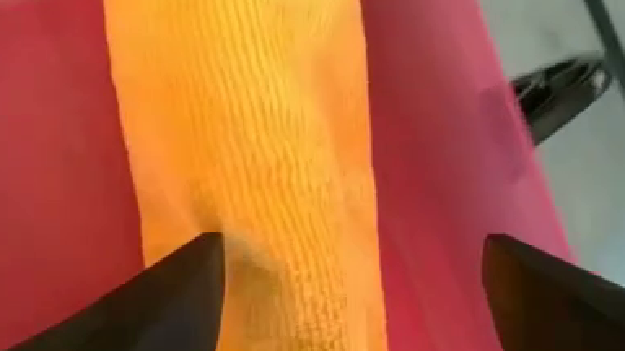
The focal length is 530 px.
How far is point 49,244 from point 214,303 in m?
0.078

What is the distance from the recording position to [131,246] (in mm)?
158

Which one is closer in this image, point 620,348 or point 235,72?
point 620,348

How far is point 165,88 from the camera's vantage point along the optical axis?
0.115m

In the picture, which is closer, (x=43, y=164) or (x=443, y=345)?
(x=43, y=164)

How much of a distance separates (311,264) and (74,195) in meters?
0.082

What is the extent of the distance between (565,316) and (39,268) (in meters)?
0.134

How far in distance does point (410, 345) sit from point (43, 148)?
136 millimetres

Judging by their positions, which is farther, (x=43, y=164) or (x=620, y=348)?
(x=43, y=164)

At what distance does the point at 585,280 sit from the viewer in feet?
0.266

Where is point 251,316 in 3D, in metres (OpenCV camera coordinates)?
(-0.013, 0.030, 0.111)

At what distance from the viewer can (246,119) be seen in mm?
110

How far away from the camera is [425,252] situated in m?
0.191

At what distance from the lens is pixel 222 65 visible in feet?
0.362

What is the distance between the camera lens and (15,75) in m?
0.149

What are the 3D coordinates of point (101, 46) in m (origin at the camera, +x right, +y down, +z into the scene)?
(-0.065, -0.040, 0.159)

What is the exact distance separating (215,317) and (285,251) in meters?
0.021

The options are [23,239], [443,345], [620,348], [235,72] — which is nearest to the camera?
[620,348]

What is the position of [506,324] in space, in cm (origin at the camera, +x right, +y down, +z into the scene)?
(3.5, 2.6, 9.5)

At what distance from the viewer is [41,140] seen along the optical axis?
15.0 cm

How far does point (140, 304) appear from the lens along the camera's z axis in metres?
0.074

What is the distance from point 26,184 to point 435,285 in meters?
0.138

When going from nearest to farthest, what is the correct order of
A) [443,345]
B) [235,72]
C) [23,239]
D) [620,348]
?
1. [620,348]
2. [235,72]
3. [23,239]
4. [443,345]
